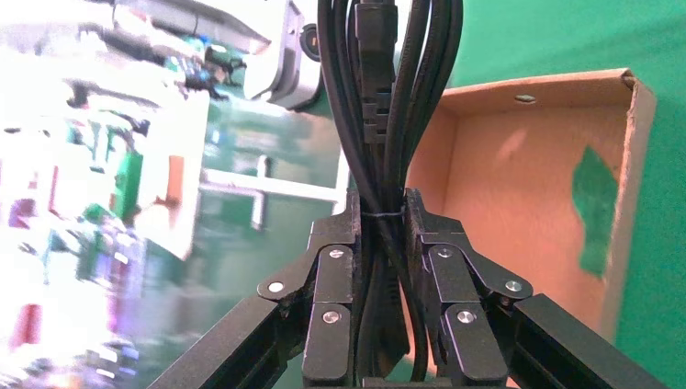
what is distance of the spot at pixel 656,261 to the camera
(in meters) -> 0.228
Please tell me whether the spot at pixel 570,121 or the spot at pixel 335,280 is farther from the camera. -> spot at pixel 570,121
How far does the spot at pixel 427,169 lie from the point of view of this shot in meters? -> 0.349
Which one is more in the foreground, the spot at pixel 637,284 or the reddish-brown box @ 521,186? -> spot at pixel 637,284
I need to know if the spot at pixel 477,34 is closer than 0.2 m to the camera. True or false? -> False.
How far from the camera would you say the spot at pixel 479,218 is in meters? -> 0.328
